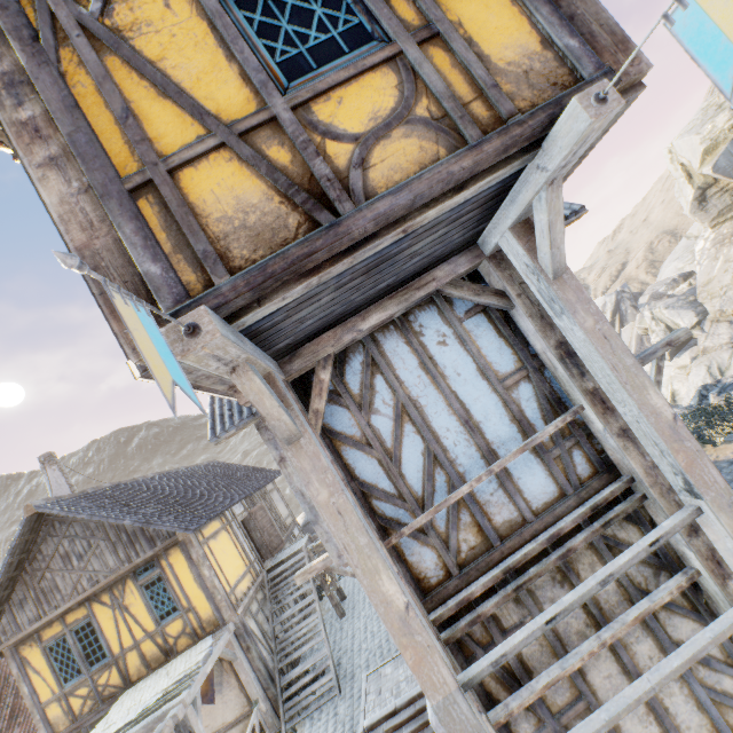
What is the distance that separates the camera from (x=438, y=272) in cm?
391

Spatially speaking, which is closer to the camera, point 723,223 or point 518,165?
point 518,165

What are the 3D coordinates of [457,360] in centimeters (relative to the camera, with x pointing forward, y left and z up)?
(416, -103, 7)

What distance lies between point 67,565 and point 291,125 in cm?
1385

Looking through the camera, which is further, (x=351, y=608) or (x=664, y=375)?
(x=664, y=375)

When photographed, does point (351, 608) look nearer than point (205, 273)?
No

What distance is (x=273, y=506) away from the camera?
775 inches

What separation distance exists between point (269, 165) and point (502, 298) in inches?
106

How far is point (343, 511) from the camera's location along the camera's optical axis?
9.64 feet

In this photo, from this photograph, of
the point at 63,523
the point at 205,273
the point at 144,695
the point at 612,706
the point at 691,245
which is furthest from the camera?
the point at 691,245

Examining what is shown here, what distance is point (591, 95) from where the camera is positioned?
2.21 meters

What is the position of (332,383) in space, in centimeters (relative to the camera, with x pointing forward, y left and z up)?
(408, 38, -18)

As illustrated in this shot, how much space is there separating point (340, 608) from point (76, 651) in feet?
27.1

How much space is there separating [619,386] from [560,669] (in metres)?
2.72

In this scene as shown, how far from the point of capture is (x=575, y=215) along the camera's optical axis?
256 inches

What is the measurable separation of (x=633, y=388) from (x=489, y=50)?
287 cm

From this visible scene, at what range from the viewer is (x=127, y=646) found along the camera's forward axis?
10648 mm

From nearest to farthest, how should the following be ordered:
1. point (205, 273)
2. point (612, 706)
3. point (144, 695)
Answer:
point (205, 273), point (612, 706), point (144, 695)

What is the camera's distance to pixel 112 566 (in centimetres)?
1074

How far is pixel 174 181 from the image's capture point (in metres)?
2.36

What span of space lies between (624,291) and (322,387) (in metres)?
45.7

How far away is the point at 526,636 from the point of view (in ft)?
9.59

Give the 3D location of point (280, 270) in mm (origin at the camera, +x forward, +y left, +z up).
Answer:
(2229, 526, 582)
